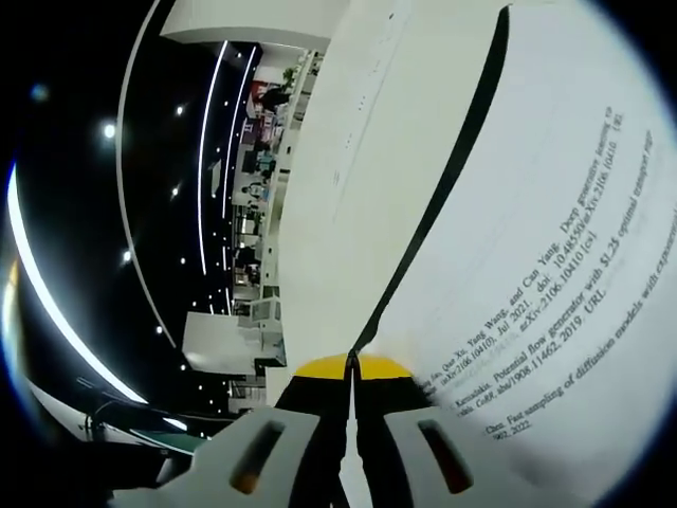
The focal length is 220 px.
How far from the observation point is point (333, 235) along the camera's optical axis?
232 millimetres

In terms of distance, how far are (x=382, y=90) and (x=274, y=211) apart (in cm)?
253.7

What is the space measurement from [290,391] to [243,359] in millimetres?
4302

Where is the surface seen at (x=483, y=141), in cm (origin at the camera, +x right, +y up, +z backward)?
(4.9, 4.2, -6.1)

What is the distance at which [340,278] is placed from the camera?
20.7 cm

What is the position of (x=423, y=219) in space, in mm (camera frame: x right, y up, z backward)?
(37, 19, -102)

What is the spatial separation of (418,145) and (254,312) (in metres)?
3.29

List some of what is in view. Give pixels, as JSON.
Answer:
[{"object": "printed page", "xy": [550, 319]}]

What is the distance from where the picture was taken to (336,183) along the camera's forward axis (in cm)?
23.6

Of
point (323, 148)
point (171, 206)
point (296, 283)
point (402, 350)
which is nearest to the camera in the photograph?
point (402, 350)

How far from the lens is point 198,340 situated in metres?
3.45

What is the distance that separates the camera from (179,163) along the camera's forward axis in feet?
10.16

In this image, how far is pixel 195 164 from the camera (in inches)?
143.17

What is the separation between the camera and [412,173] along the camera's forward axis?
11.4 centimetres

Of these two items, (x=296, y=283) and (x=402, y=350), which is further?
(x=296, y=283)

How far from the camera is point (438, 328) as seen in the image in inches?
3.05

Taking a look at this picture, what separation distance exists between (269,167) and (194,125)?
83.73 inches

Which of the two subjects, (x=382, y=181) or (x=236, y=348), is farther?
(x=236, y=348)
